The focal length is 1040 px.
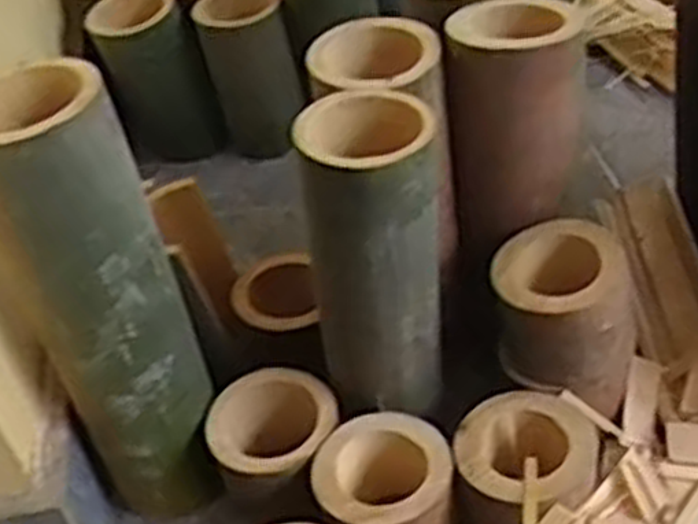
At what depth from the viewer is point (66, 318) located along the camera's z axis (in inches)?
26.29

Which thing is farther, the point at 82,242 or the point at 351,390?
the point at 351,390

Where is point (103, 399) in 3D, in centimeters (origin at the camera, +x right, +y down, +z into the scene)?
(-16.0, 9.0, 71.0)

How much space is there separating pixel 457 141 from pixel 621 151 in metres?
0.36

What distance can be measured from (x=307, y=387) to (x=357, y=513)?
109 millimetres

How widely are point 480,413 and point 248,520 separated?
0.615 feet

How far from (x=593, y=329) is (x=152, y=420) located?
303mm

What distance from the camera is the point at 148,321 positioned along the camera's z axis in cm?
68.3

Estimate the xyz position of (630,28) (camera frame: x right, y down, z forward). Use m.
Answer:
(0.329, -0.274, 1.190)

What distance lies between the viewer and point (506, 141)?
2.345 ft

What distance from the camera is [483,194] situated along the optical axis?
74.2 centimetres

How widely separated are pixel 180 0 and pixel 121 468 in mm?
508

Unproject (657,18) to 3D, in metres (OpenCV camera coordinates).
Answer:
(0.353, -0.280, 1.162)

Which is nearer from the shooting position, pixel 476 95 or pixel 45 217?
pixel 45 217

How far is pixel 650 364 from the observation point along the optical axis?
0.77 m

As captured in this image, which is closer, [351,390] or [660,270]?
[351,390]

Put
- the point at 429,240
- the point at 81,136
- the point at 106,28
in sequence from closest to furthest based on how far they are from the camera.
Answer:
the point at 81,136
the point at 429,240
the point at 106,28

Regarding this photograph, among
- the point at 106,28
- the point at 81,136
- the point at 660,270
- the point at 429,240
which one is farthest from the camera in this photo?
the point at 106,28

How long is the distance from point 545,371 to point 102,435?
0.31 m

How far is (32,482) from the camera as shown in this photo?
2.269ft

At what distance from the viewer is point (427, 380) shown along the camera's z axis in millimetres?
731

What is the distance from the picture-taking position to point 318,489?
68.8cm

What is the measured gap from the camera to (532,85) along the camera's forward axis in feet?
2.25
